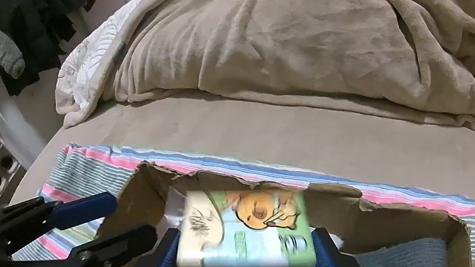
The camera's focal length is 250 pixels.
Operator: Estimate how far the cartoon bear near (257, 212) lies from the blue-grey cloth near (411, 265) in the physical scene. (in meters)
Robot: 0.107 meters.
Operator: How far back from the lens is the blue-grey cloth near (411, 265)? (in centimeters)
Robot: 12.2 centimeters.
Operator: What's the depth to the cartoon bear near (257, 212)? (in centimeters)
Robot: 11.6 centimeters.
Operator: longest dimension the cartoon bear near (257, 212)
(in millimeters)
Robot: 29 millimeters.
